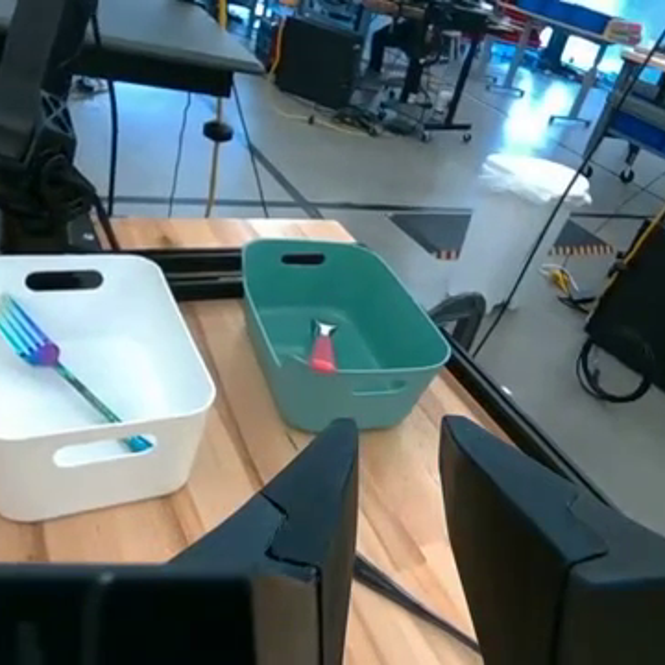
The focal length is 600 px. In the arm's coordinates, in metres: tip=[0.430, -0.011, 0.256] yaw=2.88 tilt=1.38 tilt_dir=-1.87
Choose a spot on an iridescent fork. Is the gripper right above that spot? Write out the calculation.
Iridescent fork: pixel (41, 351)
Going straight down, the gripper lands: below the image
Offset right in the image ≈ -0.201 m
Offset up in the image ≈ 0.295 m
Image right, in the arm's axes = (cos(yaw), sin(yaw)) = (cos(2.88), sin(2.88)) = (-0.966, 0.259)
Image up, in the arm's axes = (-sin(yaw), cos(yaw)) = (-0.259, -0.966)
Move = offset right × image right + offset up × image up = -0.201 × (-0.966, 0.259) + 0.295 × (-0.259, -0.966) = (0.118, -0.337) m
New position = tip + move = (0.430, -0.011) + (0.118, -0.337) = (0.548, -0.348) m
Length of the move = √(0.118² + (-0.337)²) = 0.357 m
Lined up (within 0.02 m)? 0.357 ≥ 0.02, so no
